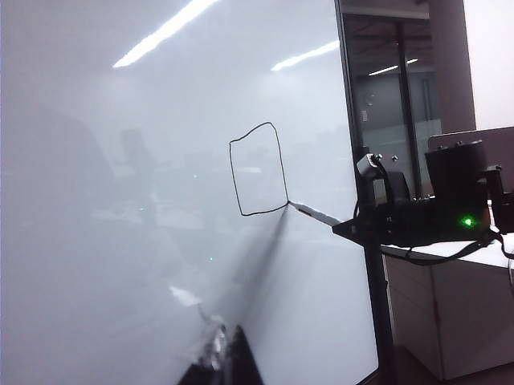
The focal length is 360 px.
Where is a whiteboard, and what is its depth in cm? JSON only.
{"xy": [125, 232], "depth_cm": 44.5}
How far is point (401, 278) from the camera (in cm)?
179.2
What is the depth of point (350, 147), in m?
0.72
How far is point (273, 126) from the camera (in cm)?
59.4
